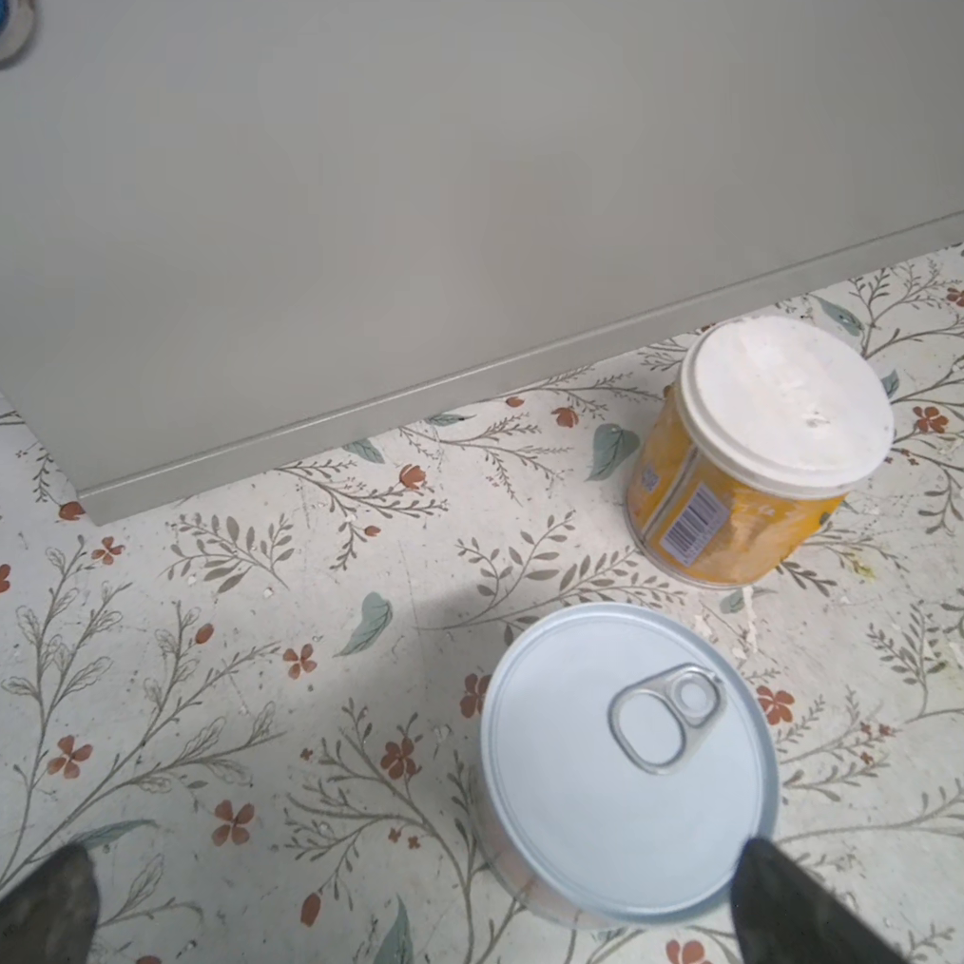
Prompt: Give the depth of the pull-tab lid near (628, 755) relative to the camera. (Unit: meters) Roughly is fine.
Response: Approximately 0.16 m

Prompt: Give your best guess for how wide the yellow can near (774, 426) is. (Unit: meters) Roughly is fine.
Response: Approximately 0.06 m

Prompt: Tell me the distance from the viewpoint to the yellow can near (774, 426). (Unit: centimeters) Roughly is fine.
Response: Approximately 20 cm

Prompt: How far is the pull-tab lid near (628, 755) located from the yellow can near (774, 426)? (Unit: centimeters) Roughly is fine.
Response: Approximately 11 cm

